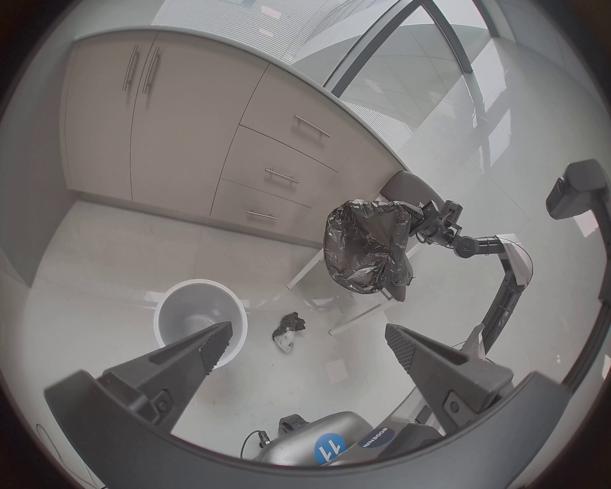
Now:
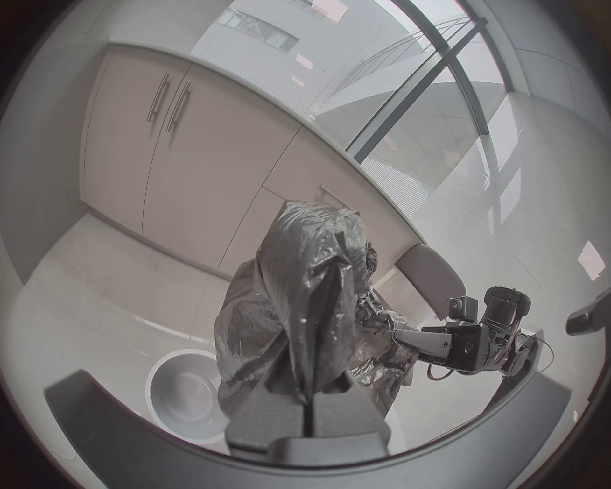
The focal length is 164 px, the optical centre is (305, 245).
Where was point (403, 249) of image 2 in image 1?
[387, 177]
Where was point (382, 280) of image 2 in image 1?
hidden
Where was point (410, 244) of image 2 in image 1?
[393, 171]
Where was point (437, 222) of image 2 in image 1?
[423, 157]
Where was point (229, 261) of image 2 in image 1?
[219, 207]
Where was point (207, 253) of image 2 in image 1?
[197, 202]
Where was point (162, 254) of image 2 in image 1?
[155, 216]
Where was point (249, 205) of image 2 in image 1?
[229, 145]
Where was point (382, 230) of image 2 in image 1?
[363, 158]
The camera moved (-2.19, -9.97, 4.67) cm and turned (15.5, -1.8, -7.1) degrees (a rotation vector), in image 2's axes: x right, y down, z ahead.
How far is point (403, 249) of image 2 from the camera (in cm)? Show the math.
In image 1: (387, 177)
Lens distortion: too large to triangulate
Depth by eye ~ 76.0 cm
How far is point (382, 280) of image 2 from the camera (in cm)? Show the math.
In image 1: hidden, so can't triangulate
Depth by eye ~ 81.4 cm
